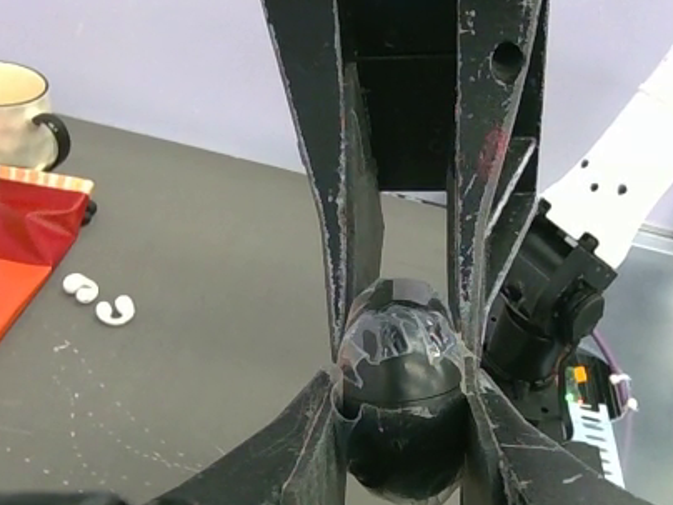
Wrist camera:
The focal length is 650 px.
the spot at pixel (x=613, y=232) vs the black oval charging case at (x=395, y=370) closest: black oval charging case at (x=395, y=370)
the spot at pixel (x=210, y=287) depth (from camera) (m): 0.58
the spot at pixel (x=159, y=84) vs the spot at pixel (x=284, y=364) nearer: spot at pixel (x=284, y=364)
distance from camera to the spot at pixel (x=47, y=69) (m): 0.81
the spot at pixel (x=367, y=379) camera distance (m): 0.11
